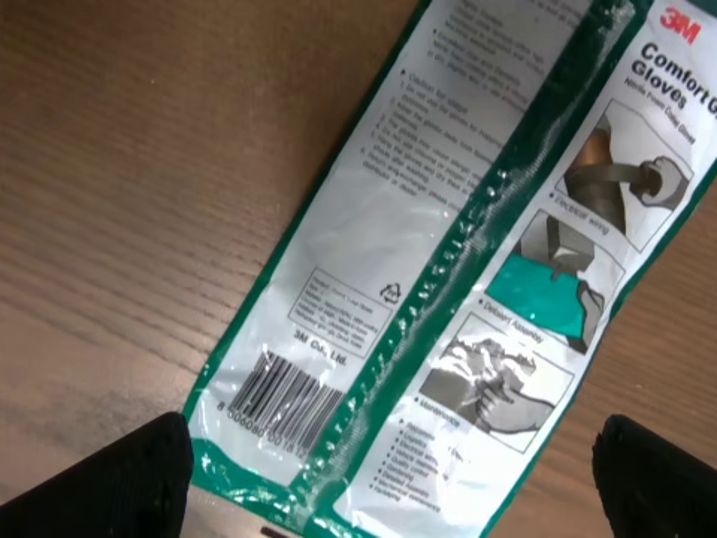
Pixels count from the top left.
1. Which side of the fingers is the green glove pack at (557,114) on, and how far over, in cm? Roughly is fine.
Looks like 6 cm right.
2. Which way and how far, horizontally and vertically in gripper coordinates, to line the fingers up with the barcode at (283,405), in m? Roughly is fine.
It's 0.04 m left and 0.06 m down.
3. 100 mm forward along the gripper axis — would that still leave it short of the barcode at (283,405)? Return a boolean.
False
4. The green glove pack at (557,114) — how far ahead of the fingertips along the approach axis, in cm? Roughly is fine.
I'd say 11 cm.
